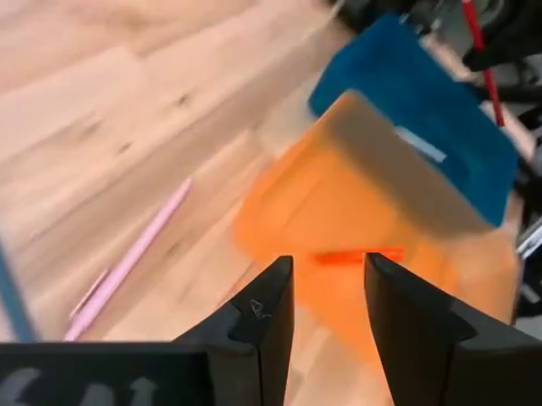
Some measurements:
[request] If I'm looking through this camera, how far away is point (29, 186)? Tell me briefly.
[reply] Maybe 0.257 meters.
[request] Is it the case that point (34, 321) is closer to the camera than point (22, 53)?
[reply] yes
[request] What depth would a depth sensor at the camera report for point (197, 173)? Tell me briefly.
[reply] Depth: 0.318 meters.
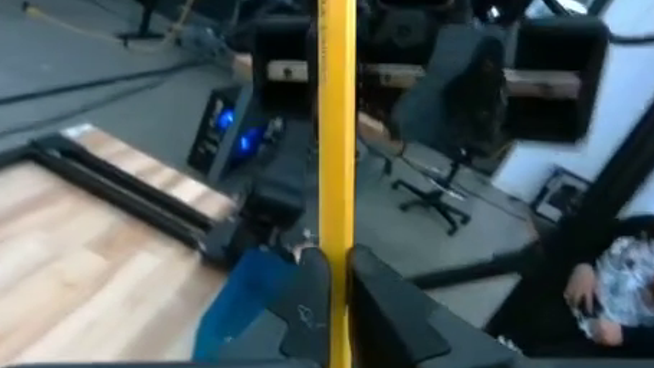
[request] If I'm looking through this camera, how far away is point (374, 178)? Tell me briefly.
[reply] Maybe 3.879 meters.
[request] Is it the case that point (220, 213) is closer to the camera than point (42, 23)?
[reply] yes
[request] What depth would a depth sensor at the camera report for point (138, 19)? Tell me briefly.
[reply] Depth: 5.004 meters.
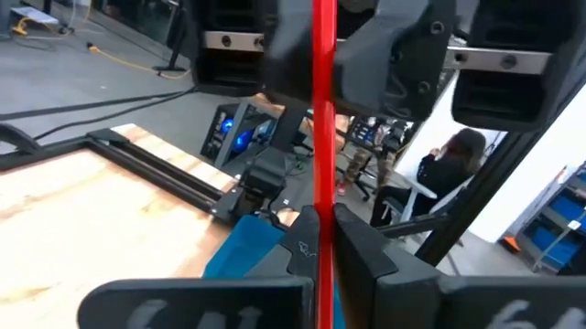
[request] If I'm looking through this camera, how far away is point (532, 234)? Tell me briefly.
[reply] Maybe 3.969 meters.
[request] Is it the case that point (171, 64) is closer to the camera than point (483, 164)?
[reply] no
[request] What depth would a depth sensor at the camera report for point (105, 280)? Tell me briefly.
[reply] Depth: 0.398 meters.
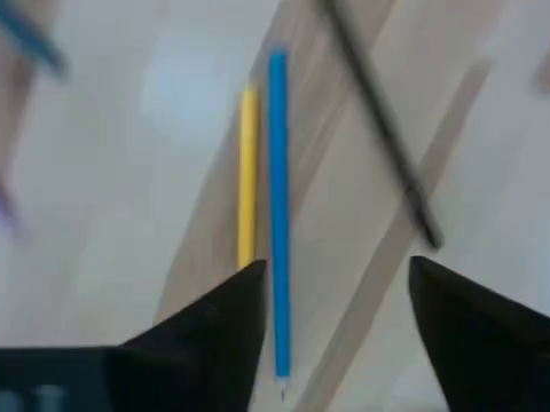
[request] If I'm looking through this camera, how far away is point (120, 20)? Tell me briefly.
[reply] Maybe 0.168 meters.
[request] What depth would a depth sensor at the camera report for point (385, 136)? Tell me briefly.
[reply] Depth: 0.170 meters.
